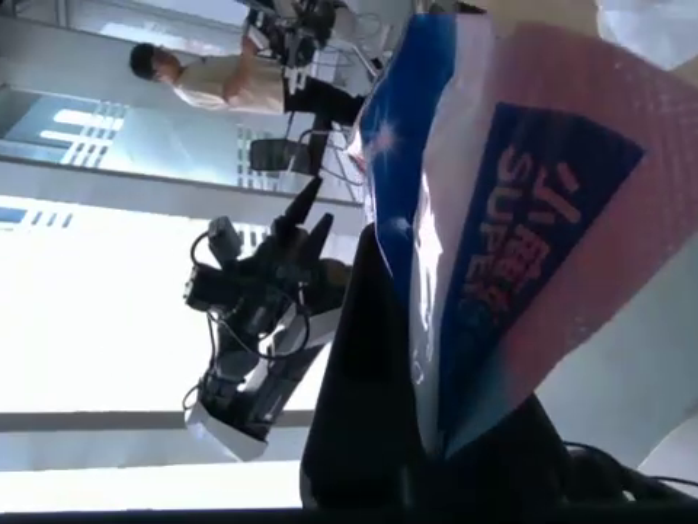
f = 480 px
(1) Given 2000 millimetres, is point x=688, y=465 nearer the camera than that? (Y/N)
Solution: Y
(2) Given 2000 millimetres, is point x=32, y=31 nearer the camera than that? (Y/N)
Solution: N
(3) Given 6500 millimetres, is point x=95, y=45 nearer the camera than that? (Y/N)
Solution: Y
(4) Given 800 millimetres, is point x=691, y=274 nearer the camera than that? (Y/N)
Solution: N
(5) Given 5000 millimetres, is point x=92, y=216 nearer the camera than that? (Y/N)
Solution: Y
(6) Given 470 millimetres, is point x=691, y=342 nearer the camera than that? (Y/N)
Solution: N
